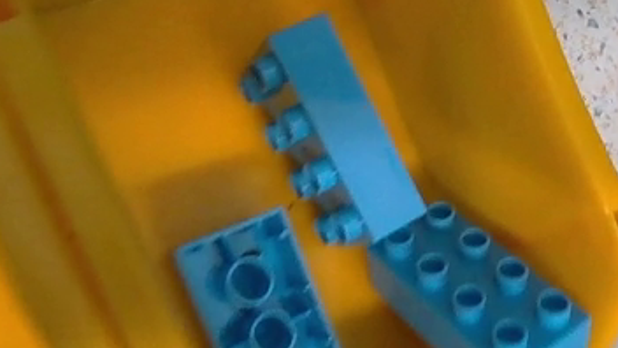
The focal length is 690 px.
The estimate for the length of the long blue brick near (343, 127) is 6.2 cm.
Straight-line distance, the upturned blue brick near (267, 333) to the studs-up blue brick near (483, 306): 6.0 cm.
